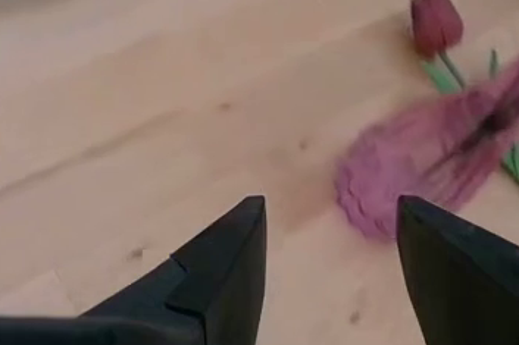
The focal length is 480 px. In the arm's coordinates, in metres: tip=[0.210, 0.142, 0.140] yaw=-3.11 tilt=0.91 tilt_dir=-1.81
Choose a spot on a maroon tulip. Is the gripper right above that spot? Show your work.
Maroon tulip: at (435, 18)
Going straight down, the gripper lands at: (211, 324)
Gap right in the image ≈ 0.139 m
Gap up in the image ≈ 0.210 m
Image right, in the arm's axes = (cos(yaw), sin(yaw)) = (cos(-3.11), sin(-3.11)) = (-1.000, -0.032)
Image up, in the arm's axes = (-sin(yaw), cos(yaw)) = (0.032, -1.000)
Move = gap right * image right + gap up * image up = 0.139 * (-1.000, -0.032) + 0.210 * (0.032, -1.000) = (-0.132, -0.214) m
Target = tip + move = (0.210, 0.142) + (-0.132, -0.214) = (0.078, -0.072) m
Length of the move = sqrt((-0.132)^2 + (-0.214)^2) = 0.251 m
Lined up (within 0.02 m)? 0.251 >= 0.02, so no
